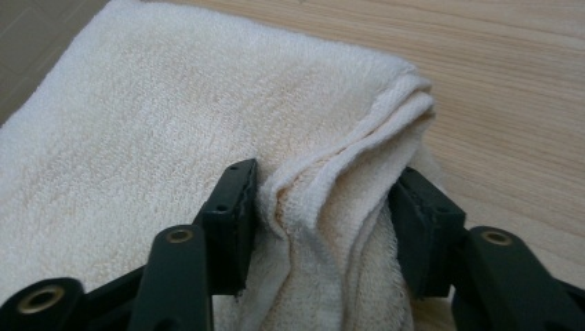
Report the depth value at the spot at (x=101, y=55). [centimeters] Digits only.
10.8
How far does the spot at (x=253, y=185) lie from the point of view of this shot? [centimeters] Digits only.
8.2
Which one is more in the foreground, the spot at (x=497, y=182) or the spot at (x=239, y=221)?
spot at (x=239, y=221)
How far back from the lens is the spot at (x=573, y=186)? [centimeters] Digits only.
10.0
